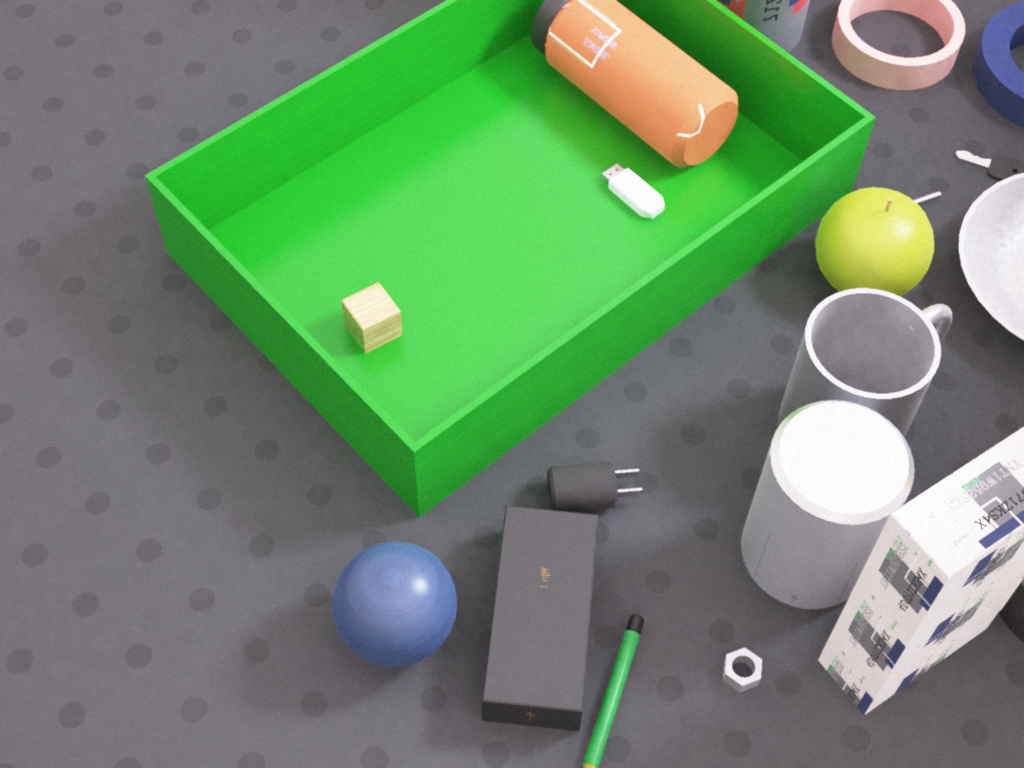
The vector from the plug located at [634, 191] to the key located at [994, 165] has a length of 25.4 cm.
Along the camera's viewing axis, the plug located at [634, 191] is 96.7 cm out.
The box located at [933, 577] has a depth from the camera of 65.1 cm.
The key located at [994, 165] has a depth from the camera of 99.9 cm.
